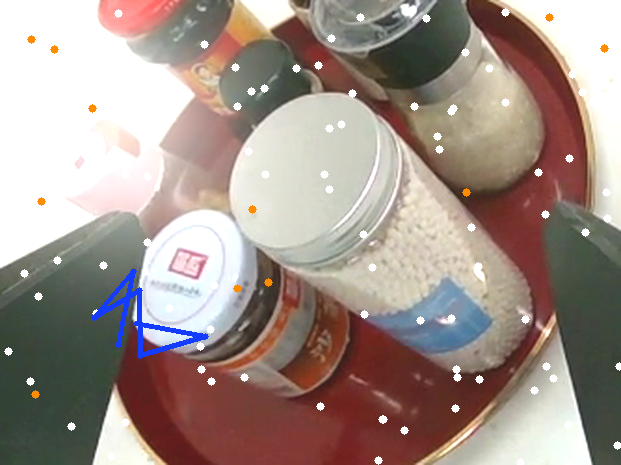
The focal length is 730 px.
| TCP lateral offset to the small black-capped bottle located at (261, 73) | left by 4.2 cm |
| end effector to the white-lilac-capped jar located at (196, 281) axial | 6.8 cm |
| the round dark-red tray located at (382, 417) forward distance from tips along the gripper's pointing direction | 3.4 cm |
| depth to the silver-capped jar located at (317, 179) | 22.9 cm |
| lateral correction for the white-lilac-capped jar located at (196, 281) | left |
